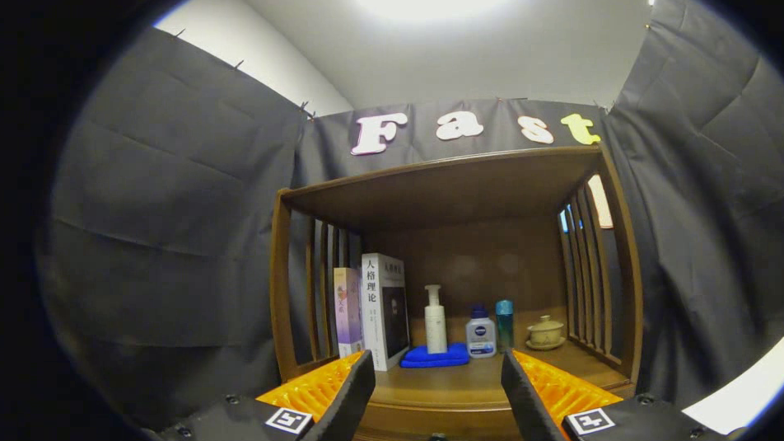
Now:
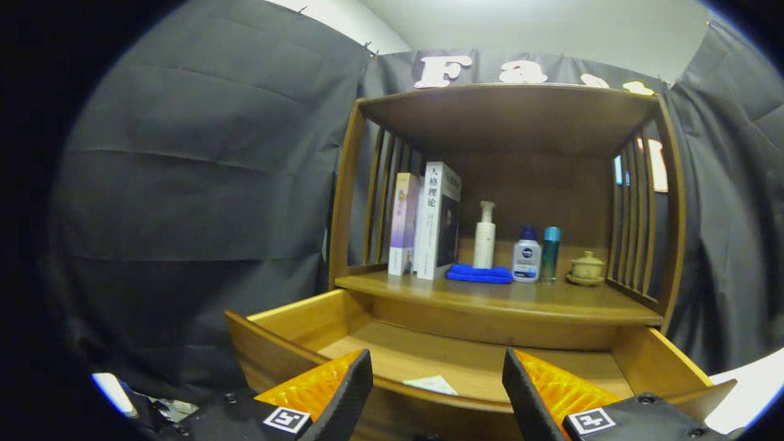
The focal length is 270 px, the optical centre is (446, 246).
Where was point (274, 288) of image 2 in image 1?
[237, 373]
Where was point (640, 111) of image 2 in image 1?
[582, 165]
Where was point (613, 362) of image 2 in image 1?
hidden
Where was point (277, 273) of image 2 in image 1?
[237, 358]
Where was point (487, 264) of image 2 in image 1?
[441, 347]
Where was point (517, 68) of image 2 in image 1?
[453, 121]
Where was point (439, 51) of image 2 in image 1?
[375, 109]
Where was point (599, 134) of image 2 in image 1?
[542, 192]
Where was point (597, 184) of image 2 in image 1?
[544, 239]
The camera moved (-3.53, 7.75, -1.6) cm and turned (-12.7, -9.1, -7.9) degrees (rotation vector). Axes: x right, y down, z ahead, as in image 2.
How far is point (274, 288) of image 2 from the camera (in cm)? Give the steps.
Match in image 1: (237, 373)
Lens distortion: too large to triangulate
Depth by eye ≈ 81.5 cm
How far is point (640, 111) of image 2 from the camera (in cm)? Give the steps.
Match in image 1: (582, 165)
Lens distortion: too large to triangulate
Depth by eye ≈ 32.2 cm
